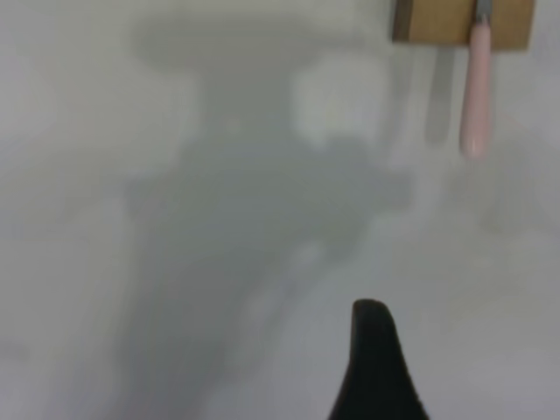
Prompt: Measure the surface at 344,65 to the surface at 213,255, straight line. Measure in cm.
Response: About 13.4 cm

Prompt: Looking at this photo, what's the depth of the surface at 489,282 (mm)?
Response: About 339 mm

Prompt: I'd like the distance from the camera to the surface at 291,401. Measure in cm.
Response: About 34.3 cm

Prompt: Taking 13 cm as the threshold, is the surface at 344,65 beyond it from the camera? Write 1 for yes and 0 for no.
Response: 1

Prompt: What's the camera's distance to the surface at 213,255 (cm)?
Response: About 31.8 cm

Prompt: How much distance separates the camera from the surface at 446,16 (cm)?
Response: About 27.2 cm

